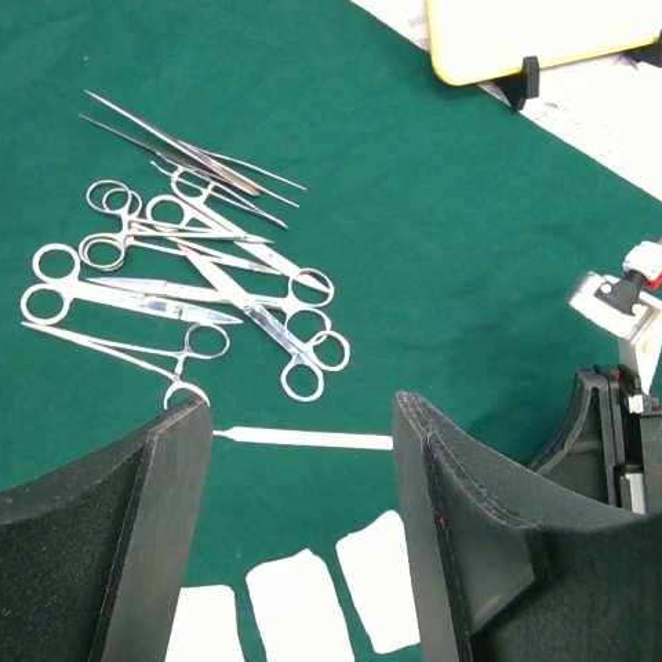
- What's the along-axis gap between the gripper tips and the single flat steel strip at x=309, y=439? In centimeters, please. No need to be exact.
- 9cm
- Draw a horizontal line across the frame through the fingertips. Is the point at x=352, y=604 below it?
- yes
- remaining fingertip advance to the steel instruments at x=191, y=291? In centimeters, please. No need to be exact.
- 17cm
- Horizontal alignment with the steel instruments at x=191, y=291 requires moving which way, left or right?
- left
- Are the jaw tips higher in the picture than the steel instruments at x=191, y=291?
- no
